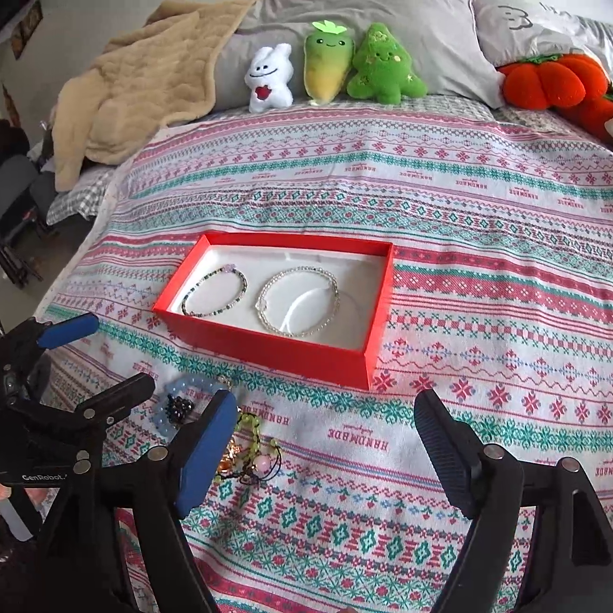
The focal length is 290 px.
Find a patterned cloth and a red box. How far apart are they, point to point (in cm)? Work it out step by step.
Patterned cloth: at (552, 286), depth ≈ 20.7 cm
Red box: at (345, 367), depth ≈ 17.6 cm
Gap across the image ≈ 20.5 cm
Depth gap = 20.7 − 17.6 = 3.1 cm
Distance = √(gap across the image² + depth gap²) = √(20.5² + 3.1²) = 20.7 cm
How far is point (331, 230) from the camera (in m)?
0.283
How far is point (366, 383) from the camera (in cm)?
19.1
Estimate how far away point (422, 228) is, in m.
0.264
